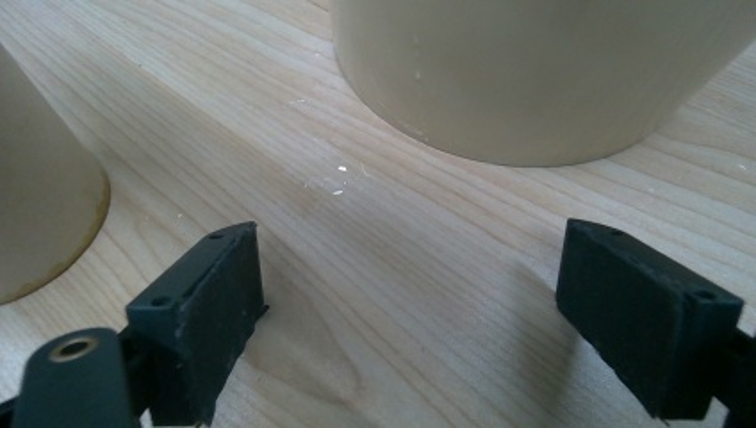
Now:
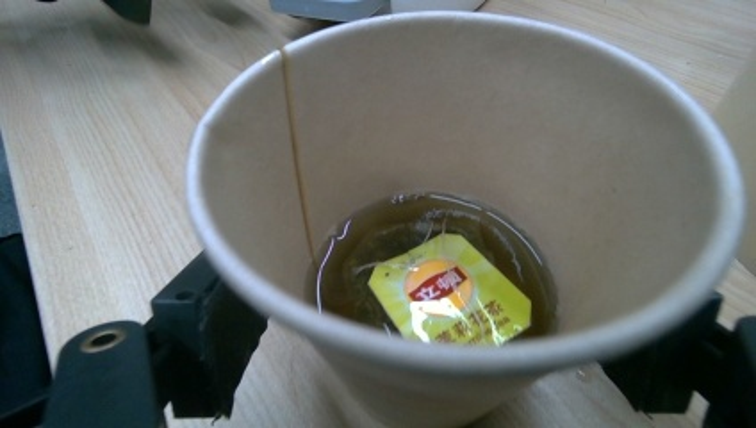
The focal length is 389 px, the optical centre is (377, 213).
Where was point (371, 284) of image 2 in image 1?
out of view
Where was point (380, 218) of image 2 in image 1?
out of view
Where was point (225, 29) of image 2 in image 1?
out of view
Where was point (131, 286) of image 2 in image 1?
out of view
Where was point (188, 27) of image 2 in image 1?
out of view
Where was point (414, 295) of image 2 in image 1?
out of view
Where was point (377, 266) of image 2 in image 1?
out of view
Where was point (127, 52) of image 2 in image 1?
out of view
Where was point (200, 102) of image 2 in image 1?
out of view
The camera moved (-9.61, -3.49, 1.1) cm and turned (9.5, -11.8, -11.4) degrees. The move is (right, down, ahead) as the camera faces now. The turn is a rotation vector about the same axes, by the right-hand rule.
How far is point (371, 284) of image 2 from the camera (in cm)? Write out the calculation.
Same point in image 1: out of view, so can't triangulate
Estimated depth ≈ 8.3 cm
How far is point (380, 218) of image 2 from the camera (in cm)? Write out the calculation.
Same point in image 1: out of view, so can't triangulate
Estimated depth ≈ 9.2 cm
